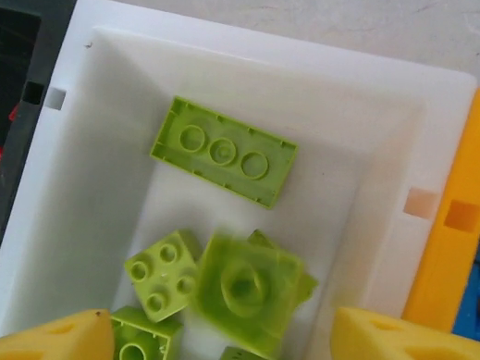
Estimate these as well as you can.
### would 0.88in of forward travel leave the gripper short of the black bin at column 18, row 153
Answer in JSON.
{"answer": true}

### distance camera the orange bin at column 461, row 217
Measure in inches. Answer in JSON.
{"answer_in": 3.6}

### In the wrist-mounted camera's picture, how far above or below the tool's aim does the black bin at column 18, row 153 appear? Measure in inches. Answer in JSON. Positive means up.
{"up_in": 1.2}

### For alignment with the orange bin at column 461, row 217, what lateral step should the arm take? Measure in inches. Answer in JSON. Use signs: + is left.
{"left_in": -2.4}

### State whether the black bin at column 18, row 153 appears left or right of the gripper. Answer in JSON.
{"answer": "left"}

